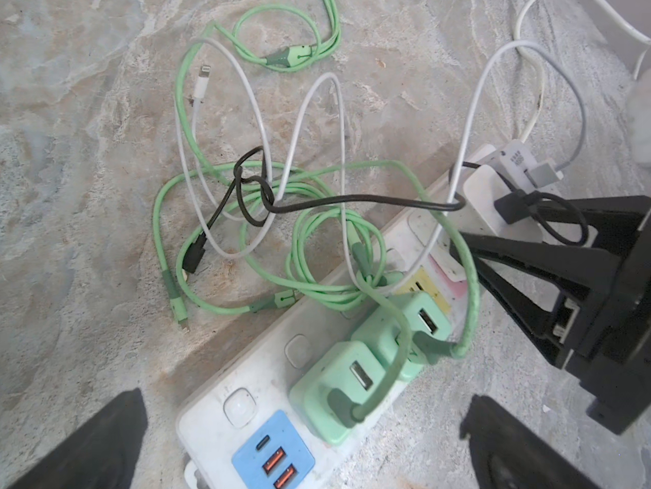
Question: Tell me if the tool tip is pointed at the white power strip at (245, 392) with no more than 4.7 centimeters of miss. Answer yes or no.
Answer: no

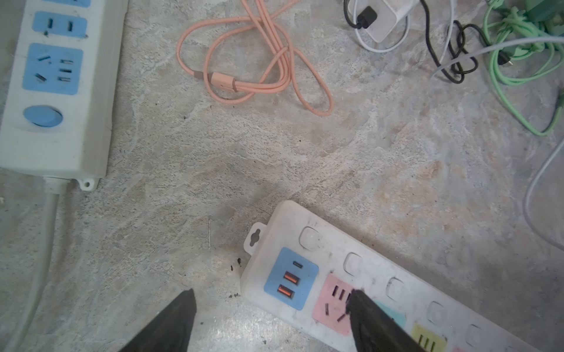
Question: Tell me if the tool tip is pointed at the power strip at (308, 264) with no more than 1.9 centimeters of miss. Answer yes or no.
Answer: no

